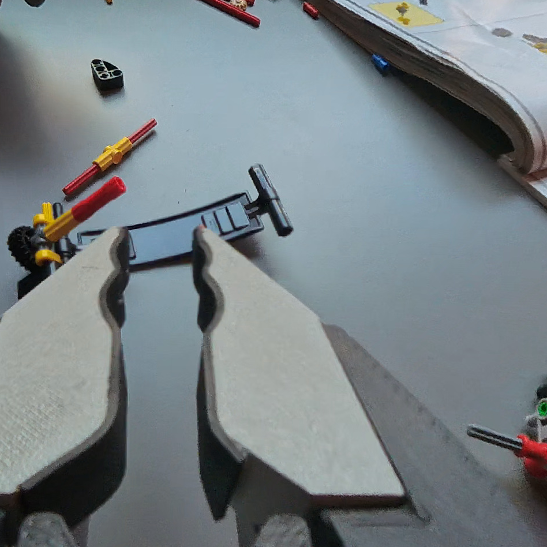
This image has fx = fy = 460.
The distance from the camera to point (156, 72) is 28.5 cm.
Seen from the camera, point (214, 158) lies at a depth of 25.0 cm.
Seen from the camera, point (500, 25) lies at a depth of 34.0 cm.
